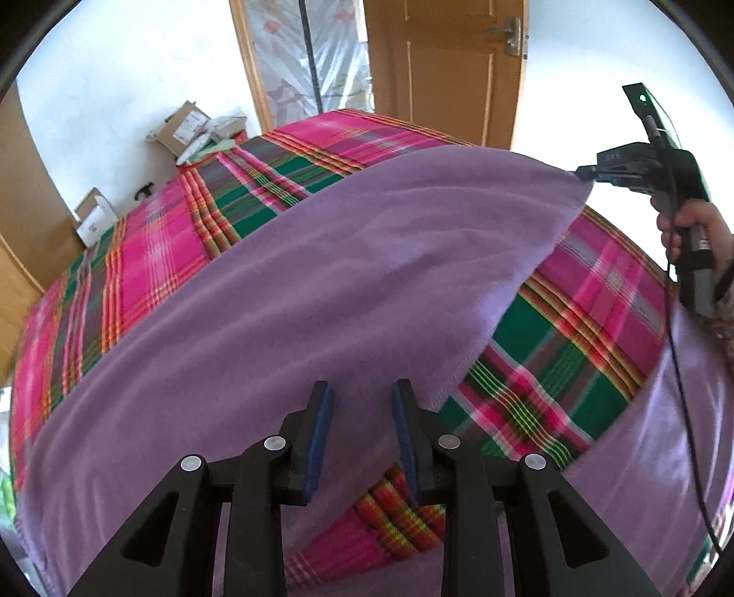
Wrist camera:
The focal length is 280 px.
Q: For this image, determine the depth of the bed located at (152, 257). Roughly is fine.
A: 22 cm
Q: Report the depth value at the surface at (329, 335). Roughly is fine.
A: 14 cm
Q: What is the true 3D distance from the surface at (314, 135) to the bed located at (152, 257)? Roughly is fine.
A: 26 cm
Q: The surface at (314, 135) vs the surface at (155, 337), which is nearer the lens?
A: the surface at (155, 337)
Q: Okay, the surface at (513, 433) versus the surface at (568, 286): which one's closer to the camera?
A: the surface at (513, 433)
Q: does the surface at (342, 399) sit further than 6 cm away from the lens
A: yes
Q: Give the depth of the surface at (552, 145) relative to the camera. Roughly is fine.
A: 93 cm
Q: Distance, the surface at (568, 286) to the surface at (329, 335)? Roughly is fine.
A: 16 cm
